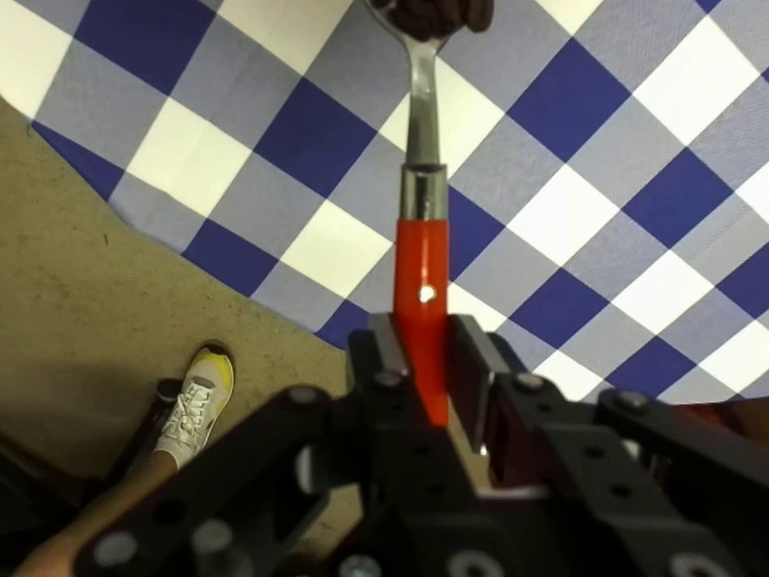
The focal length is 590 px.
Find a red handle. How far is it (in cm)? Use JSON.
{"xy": [420, 253], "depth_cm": 16.0}
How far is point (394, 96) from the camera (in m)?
0.27
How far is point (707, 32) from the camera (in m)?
0.26
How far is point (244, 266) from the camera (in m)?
0.31
